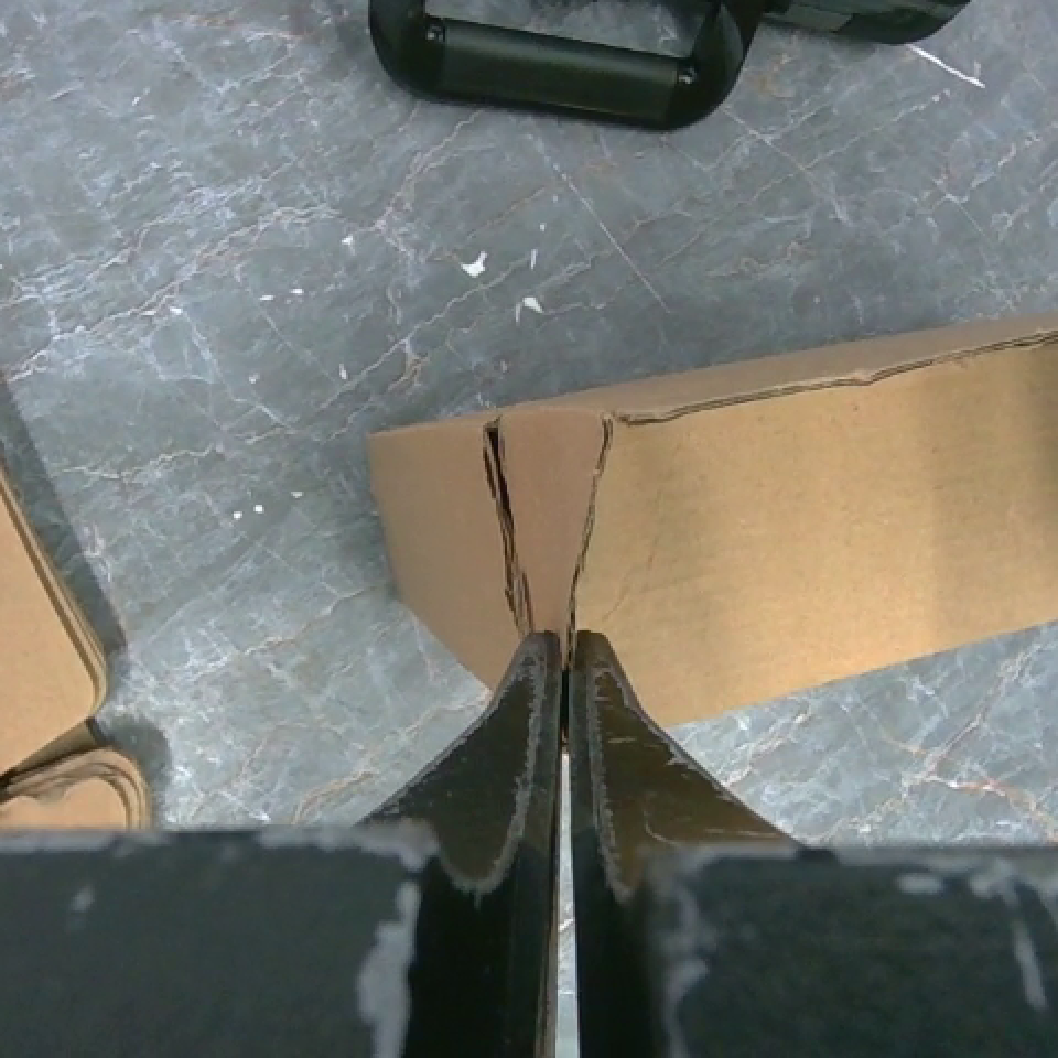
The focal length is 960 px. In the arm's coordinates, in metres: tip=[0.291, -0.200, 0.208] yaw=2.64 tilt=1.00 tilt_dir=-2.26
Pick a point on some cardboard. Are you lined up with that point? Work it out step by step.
Cardboard: pixel (807, 516)
Where the gripper would land if lowered vertically: (411, 633)
Offset right in the picture: about 0.048 m
Offset up in the picture: about 0.023 m
Picture right, in the arm's axes = (cos(yaw), sin(yaw)) = (cos(2.64), sin(2.64)) = (-0.877, 0.481)
Picture up, in the arm's axes = (-sin(yaw), cos(yaw)) = (-0.481, -0.877)
Move = offset right * picture right + offset up * picture up = 0.048 * (-0.877, 0.481) + 0.023 * (-0.481, -0.877) = (-0.053, 0.003) m
Target = tip + move = (0.291, -0.200) + (-0.053, 0.003) = (0.238, -0.197) m
Length of the move = sqrt((-0.053)^2 + 0.003^2) = 0.053 m
Lined up (within 0.02 m)? 0.053 >= 0.02, so no
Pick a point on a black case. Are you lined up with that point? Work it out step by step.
Black case: pixel (457, 60)
Where the gripper would land if lowered vertically: (411, 633)
Offset right in the picture: about 0.010 m
Offset up in the picture: about 0.200 m
Picture right, in the arm's axes = (cos(yaw), sin(yaw)) = (cos(2.64), sin(2.64)) = (-0.877, 0.481)
Picture up, in the arm's axes = (-sin(yaw), cos(yaw)) = (-0.481, -0.877)
Move = offset right * picture right + offset up * picture up = 0.010 * (-0.877, 0.481) + 0.200 * (-0.481, -0.877) = (-0.105, -0.171) m
Target = tip + move = (0.291, -0.200) + (-0.105, -0.171) = (0.186, -0.371) m
Length of the move = sqrt((-0.105)^2 + (-0.171)^2) = 0.201 m
Lined up (within 0.02 m)? 0.201 >= 0.02, so no
